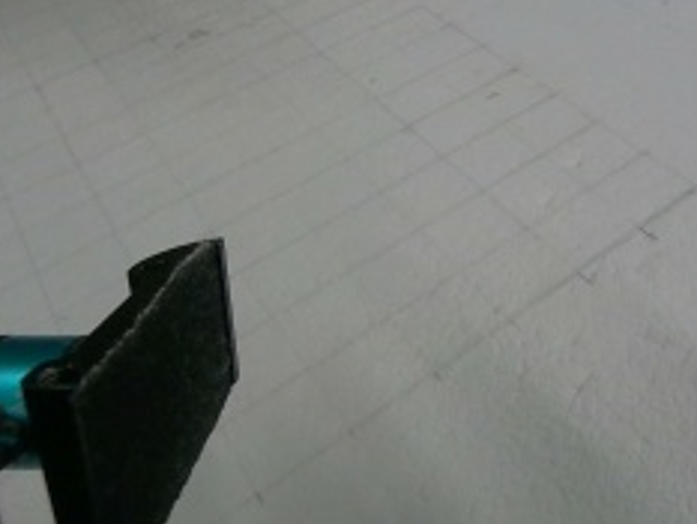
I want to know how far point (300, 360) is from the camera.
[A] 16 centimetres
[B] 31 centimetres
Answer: A
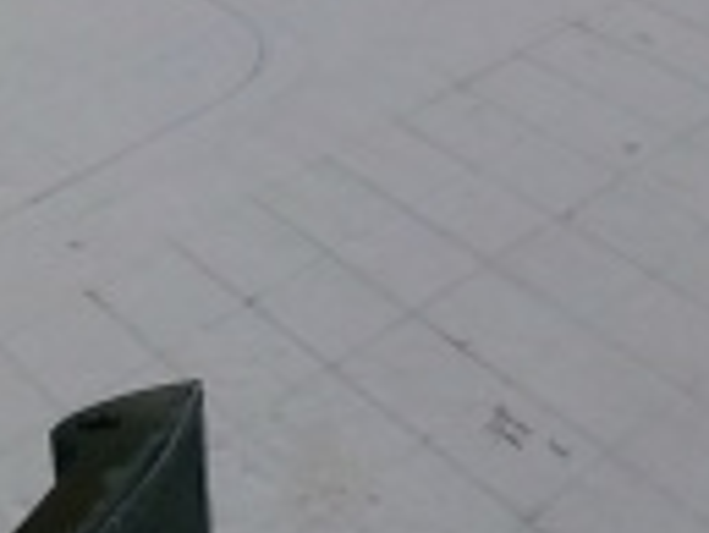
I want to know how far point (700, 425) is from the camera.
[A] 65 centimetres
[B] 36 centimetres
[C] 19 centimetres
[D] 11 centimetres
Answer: C
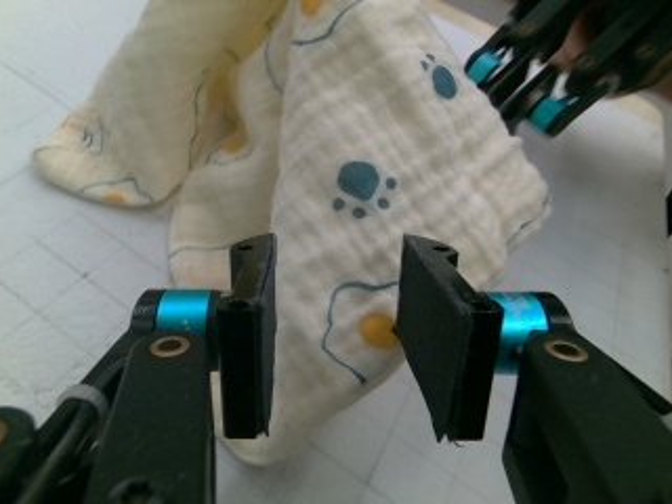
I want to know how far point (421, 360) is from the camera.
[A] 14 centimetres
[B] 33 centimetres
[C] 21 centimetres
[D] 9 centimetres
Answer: D
